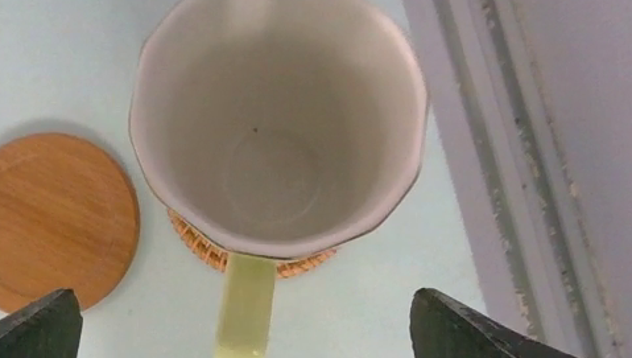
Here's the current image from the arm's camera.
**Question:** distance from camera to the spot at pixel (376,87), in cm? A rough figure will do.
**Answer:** 19

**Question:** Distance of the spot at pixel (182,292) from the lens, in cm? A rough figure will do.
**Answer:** 26

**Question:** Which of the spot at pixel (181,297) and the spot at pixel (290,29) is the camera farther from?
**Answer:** spot at pixel (181,297)

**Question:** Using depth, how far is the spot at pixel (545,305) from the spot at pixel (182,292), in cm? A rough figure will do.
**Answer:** 18

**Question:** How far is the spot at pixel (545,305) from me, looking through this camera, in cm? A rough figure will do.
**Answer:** 30

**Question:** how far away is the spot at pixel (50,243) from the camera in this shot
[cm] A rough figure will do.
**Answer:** 26

